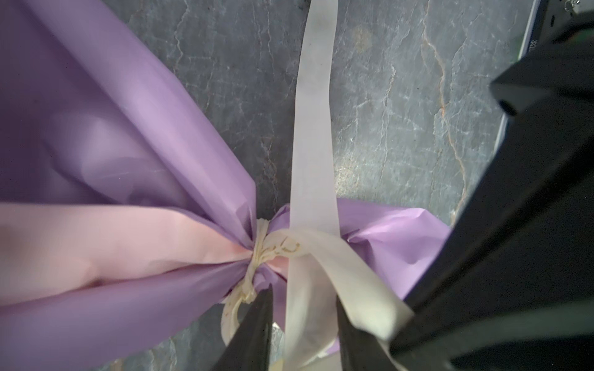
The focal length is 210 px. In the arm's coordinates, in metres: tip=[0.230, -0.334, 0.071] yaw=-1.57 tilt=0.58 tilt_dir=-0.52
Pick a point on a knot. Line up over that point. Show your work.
Knot: pixel (260, 253)
Where the gripper would land: (299, 303)
Error right in the picture ≈ -0.016 m
Error up in the picture ≈ 0.018 m
Picture right, in the arm's axes = (cos(yaw), sin(yaw)) = (cos(-1.57), sin(-1.57)) = (0.001, -1.000)
Picture up, in the arm's axes = (-sin(yaw), cos(yaw)) = (1.000, 0.001)
Move = error right × picture right + error up × picture up = -0.016 × (0.001, -1.000) + 0.018 × (1.000, 0.001) = (0.018, 0.016) m
Target = tip + move = (0.230, -0.334) + (0.018, 0.016) = (0.248, -0.318) m
Distance to move = √(0.018² + 0.016²) = 0.024 m
Lined up before the move (within 0.02 m)? 0.024 ≥ 0.02, so no
